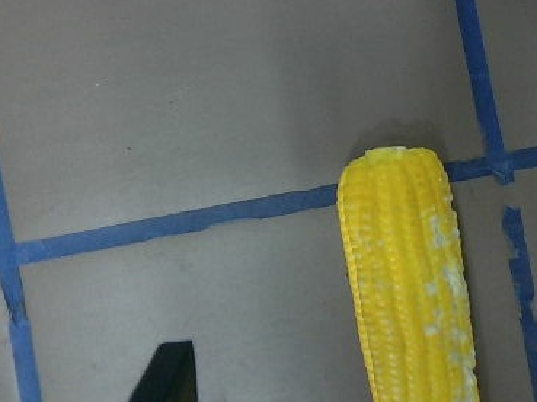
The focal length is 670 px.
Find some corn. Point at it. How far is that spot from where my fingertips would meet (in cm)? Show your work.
Where the fingertips would meet: pixel (396, 354), depth ≈ 16.0 cm
Corn: pixel (400, 233), depth ≈ 28.4 cm
Ahead = object depth − fingertip depth = 28.4 − 16.0 = 12.4 cm
Right of the fingertips ≈ 1.1 cm
Down from the fingertips ≈ -0.6 cm
Distance = √(ahead² + right² + down²) = √(12.4² + 1.1² + (-0.6)²) = 12.5 cm
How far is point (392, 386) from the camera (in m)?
0.288
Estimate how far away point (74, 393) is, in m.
0.321
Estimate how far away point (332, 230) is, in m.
0.327
